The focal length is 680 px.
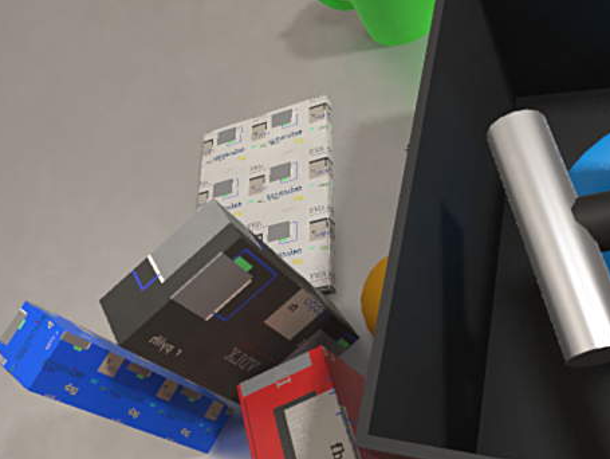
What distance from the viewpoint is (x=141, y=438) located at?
1.781ft

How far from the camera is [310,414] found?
1.338 ft

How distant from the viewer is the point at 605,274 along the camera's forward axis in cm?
27.1

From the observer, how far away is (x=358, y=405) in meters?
0.437

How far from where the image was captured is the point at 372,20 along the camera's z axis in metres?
0.591

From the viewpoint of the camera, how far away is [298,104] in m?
0.618

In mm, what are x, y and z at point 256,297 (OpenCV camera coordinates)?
(-29, 40, 404)

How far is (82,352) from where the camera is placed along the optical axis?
388 mm

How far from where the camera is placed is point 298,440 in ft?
1.324

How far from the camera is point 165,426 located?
46.3 cm
